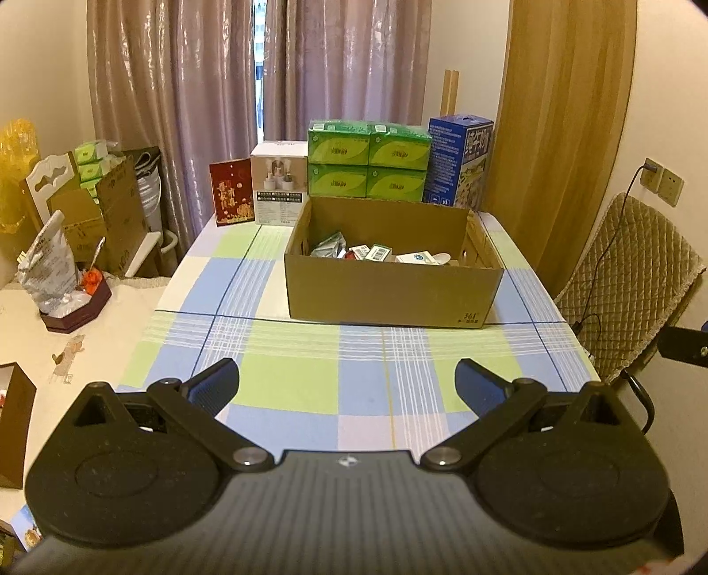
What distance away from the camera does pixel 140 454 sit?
0.052 m

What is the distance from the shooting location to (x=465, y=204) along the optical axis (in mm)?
827

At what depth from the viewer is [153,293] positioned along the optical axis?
3.220 ft

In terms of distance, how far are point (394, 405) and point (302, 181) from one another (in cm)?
52.8

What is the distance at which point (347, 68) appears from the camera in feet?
4.501

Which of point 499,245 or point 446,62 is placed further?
point 446,62

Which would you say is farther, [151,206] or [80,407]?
[151,206]

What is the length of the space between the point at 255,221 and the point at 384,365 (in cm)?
50.3

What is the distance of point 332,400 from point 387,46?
1.542 m

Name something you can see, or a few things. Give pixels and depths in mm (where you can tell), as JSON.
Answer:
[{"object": "white product box", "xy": [279, 186], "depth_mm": 739}, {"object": "red printed card", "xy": [232, 193], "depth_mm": 740}, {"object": "crinkled grey bag", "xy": [47, 270]}, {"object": "tall blue milk carton case", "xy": [460, 162], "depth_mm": 678}]

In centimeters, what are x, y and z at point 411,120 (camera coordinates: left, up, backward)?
(-32.7, 82.3, -154.2)

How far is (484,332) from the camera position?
54.8 cm

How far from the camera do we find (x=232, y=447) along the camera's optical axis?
0.202 ft

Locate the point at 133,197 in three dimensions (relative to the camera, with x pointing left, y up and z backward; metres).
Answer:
(0.968, 0.379, -1.233)

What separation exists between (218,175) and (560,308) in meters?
1.203

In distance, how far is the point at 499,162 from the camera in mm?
834

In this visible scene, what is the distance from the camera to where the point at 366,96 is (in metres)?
1.432

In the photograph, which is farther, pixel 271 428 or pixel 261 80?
pixel 261 80
